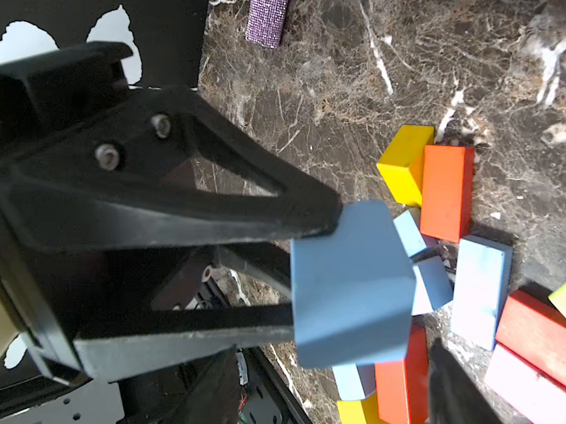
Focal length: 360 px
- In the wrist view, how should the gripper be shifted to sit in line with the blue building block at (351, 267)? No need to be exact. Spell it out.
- Right five millimetres, up twenty-six millimetres.
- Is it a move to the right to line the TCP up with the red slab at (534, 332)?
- Yes.
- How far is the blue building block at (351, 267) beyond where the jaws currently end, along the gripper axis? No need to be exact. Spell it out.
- Six millimetres.
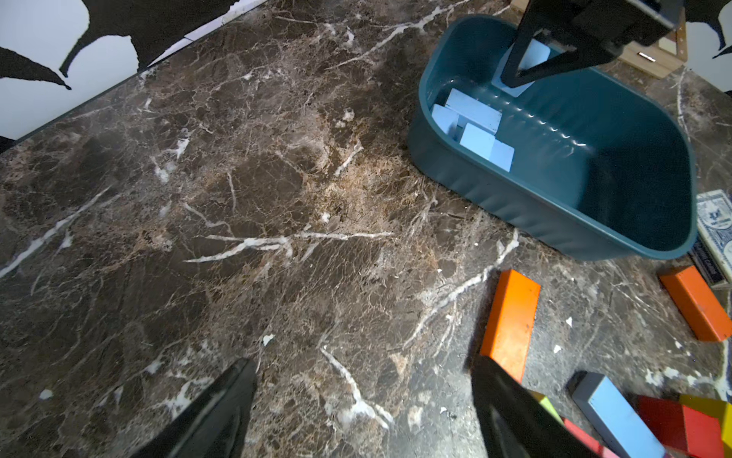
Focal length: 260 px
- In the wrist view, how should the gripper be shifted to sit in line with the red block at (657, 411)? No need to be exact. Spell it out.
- Right two hundred thirty-nine millimetres, down one hundred thirty-two millimetres.
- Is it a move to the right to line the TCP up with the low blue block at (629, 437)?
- Yes.
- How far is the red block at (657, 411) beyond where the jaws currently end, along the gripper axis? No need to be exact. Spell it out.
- Fifty-seven millimetres.
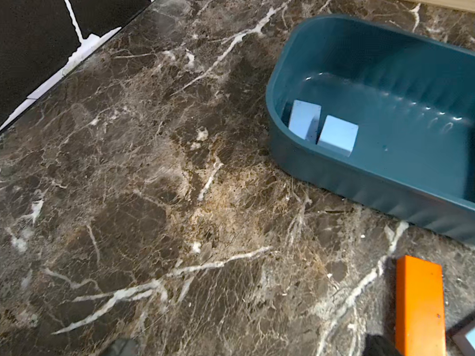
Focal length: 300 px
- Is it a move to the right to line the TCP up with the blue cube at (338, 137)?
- Yes.
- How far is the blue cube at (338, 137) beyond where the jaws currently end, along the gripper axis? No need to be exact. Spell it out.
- One hundred ninety-three millimetres.
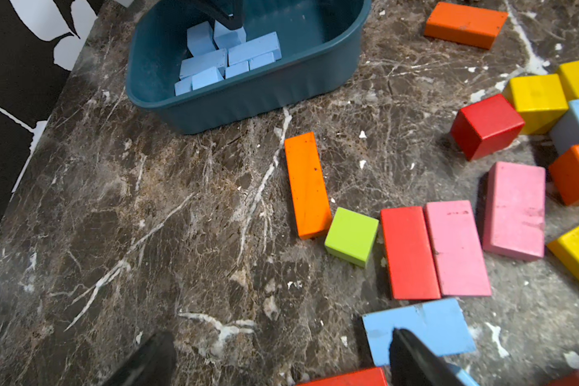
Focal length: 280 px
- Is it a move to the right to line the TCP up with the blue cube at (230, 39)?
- No.
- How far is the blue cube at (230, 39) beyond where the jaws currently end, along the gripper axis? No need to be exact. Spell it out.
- Three hundred millimetres.
